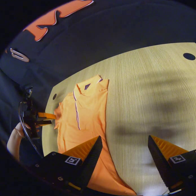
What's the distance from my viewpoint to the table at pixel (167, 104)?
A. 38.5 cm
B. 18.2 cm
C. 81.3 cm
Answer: B. 18.2 cm
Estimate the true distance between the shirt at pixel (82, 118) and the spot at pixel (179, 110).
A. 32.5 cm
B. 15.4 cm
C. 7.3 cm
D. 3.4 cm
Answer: A. 32.5 cm
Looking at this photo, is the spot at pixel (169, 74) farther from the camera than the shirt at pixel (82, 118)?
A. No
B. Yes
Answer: A. No
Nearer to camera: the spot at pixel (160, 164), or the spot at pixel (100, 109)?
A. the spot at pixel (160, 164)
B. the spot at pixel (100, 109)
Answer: A. the spot at pixel (160, 164)
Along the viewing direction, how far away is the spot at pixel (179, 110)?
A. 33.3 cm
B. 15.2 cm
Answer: B. 15.2 cm
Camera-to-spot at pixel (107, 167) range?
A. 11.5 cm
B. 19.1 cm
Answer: B. 19.1 cm
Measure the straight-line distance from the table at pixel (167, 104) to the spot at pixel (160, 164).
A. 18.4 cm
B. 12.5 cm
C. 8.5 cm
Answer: A. 18.4 cm
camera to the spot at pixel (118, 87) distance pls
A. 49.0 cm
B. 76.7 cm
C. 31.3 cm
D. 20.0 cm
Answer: C. 31.3 cm
